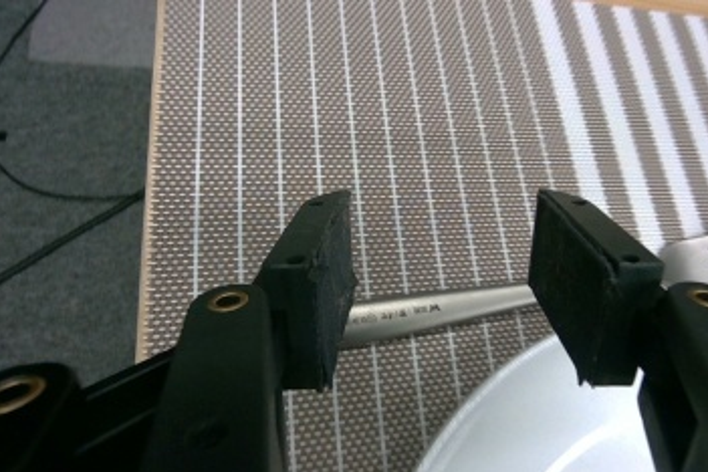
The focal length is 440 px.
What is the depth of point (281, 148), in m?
0.157
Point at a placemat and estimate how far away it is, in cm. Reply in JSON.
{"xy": [436, 105], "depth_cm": 17.8}
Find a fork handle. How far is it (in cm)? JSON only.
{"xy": [386, 317], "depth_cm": 14.1}
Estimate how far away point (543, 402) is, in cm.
13.5
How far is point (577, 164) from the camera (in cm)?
18.5
